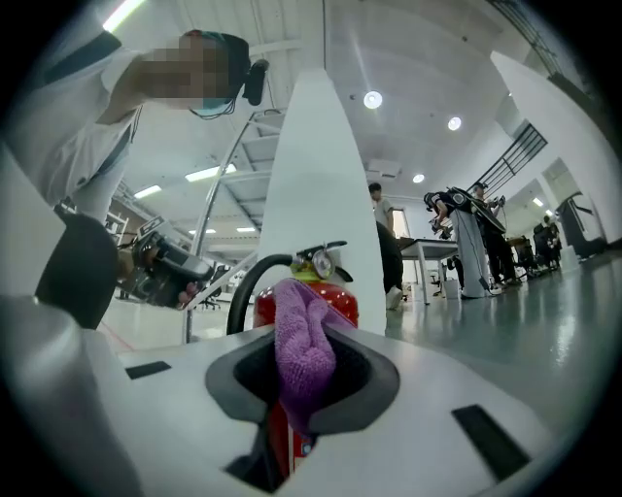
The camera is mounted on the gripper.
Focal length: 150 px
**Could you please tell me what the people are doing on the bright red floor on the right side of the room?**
The floor on the right side is actually a greyish green rather than bright red, and the people there are standing near some equipment and a table.

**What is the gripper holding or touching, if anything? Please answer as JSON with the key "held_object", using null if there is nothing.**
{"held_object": "purple cloth"}

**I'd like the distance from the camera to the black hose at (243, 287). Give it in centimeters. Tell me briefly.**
Roughly 12 centimetres.

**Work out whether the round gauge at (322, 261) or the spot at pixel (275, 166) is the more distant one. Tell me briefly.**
The spot at pixel (275, 166) is further.

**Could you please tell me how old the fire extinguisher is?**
I'm sorry, but the photo doesn't show how old the fire extinguisher is.

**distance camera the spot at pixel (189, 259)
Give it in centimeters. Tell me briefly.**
The camera is 18 centimetres from the spot at pixel (189, 259).

